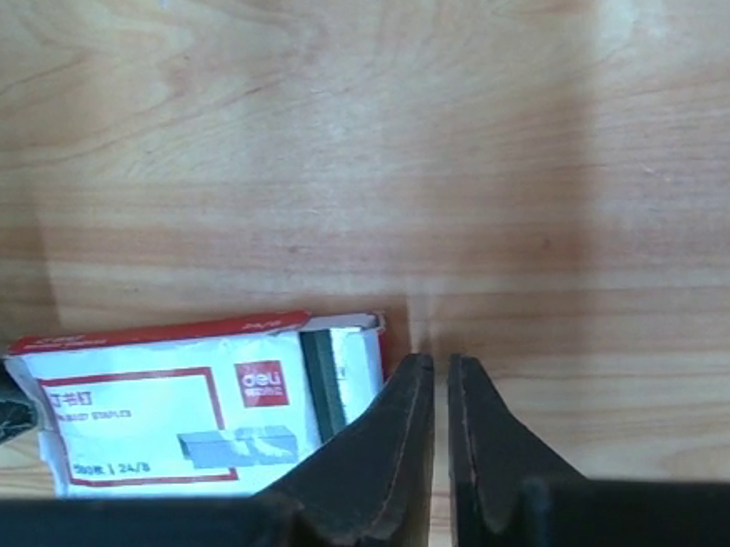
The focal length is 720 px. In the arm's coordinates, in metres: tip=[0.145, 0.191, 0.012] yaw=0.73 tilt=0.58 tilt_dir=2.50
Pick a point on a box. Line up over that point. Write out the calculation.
Box: pixel (190, 414)
Going straight down, the gripper lands at: (416, 369)
Offset right in the image ≈ -0.046 m
Offset up in the image ≈ -0.006 m
Image right, in the arm's axes = (cos(yaw), sin(yaw)) = (cos(0.73), sin(0.73)) = (0.745, 0.667)
Image up, in the arm's axes = (-sin(yaw), cos(yaw)) = (-0.667, 0.745)
Move = offset right × image right + offset up × image up = -0.046 × (0.745, 0.667) + (-0.006) × (-0.667, 0.745) = (-0.030, -0.035) m
Target = tip + move = (0.145, 0.191) + (-0.030, -0.035) = (0.115, 0.156) m
Distance to move = √((-0.030)² + (-0.035)²) = 0.046 m
Already lined up (within 0.02 m)? 0.046 ≥ 0.02, so no
